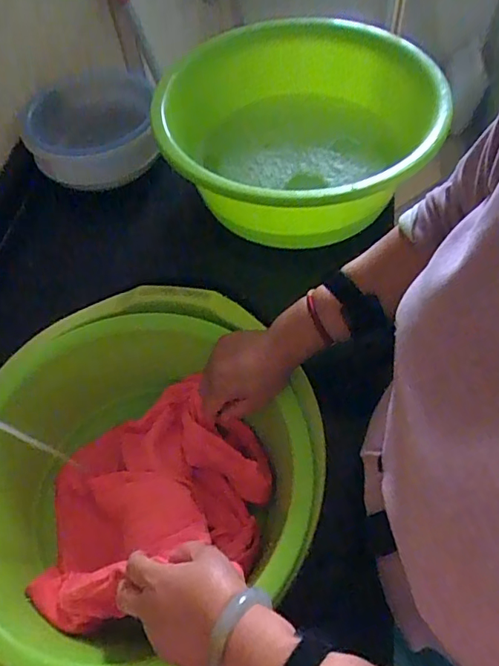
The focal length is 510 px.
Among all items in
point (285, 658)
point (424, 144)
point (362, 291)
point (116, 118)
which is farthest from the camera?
point (116, 118)

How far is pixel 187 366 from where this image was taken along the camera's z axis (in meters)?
0.650

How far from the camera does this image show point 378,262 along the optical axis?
46.8 cm

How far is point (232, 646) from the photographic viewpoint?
14.41 inches

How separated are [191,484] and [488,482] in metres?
0.401

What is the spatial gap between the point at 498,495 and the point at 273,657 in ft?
0.699

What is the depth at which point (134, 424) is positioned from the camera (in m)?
0.632

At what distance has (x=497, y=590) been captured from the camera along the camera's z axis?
0.717ft

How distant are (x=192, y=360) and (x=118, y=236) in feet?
0.934

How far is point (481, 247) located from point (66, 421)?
0.540m

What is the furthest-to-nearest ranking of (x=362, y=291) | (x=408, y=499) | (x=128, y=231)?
(x=128, y=231), (x=362, y=291), (x=408, y=499)

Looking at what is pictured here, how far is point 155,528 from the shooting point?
21.22 inches

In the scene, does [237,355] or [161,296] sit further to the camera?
[161,296]

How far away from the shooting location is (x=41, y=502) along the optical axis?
58.4 centimetres

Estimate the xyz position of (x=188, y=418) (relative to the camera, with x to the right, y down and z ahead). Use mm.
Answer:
(-76, 105, 634)

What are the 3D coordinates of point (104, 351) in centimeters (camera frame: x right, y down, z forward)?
(-17.0, 2.1, 60.0)

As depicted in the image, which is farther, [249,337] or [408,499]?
[249,337]

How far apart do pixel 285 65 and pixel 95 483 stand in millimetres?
646

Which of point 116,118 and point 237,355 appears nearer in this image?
point 237,355

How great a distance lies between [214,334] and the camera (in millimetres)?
613

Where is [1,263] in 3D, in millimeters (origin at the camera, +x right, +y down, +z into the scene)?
(-376, -105, 774)

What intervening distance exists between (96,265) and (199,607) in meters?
0.595

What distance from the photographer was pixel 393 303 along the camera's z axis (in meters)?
0.469
